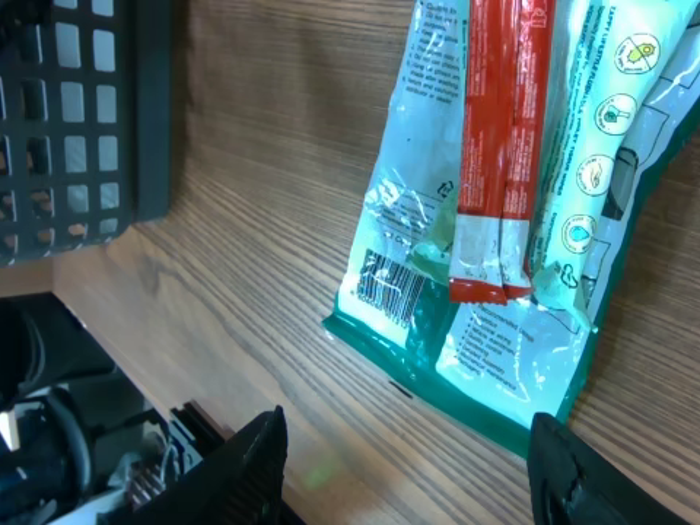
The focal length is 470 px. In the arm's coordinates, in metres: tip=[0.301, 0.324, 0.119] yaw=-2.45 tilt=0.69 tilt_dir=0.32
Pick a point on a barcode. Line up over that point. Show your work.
Barcode: pixel (390, 283)
Where the gripper would land: (570, 319)
Offset right in the picture ≈ -0.098 m
Offset up in the picture ≈ -0.005 m, after correcting for the viewing angle (in raw pixels, the point is above the landing spot)
Picture right, in the arm's axes = (cos(yaw), sin(yaw)) = (cos(-2.45), sin(-2.45)) = (-0.770, -0.638)
Picture up, in the arm's axes = (-sin(yaw), cos(yaw)) = (0.638, -0.770)
Move = offset right * picture right + offset up * picture up = -0.098 * (-0.770, -0.638) + (-0.005) * (0.638, -0.770) = (0.072, 0.066) m
Goal = tip + move = (0.301, 0.324) + (0.072, 0.066) = (0.373, 0.390) m
Distance to move = sqrt(0.072^2 + 0.066^2) = 0.098 m
Lined up to begin with (within 0.02 m)? 0.098 >= 0.02, so no
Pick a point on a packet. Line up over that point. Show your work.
Packet: pixel (490, 359)
Where the gripper would land: (570, 319)
Offset right in the picture ≈ -0.042 m
Offset up in the picture ≈ -0.033 m
Picture right, in the arm's axes = (cos(yaw), sin(yaw)) = (cos(-2.45), sin(-2.45)) = (-0.770, -0.638)
Picture up, in the arm's axes = (-sin(yaw), cos(yaw)) = (0.638, -0.770)
Move = offset right * picture right + offset up * picture up = -0.042 * (-0.770, -0.638) + (-0.033) * (0.638, -0.770) = (0.011, 0.052) m
Goal = tip + move = (0.301, 0.324) + (0.011, 0.052) = (0.312, 0.376) m
Distance to move = sqrt(0.011^2 + 0.052^2) = 0.053 m
Lined up to begin with (within 0.02 m)? 0.053 >= 0.02, so no
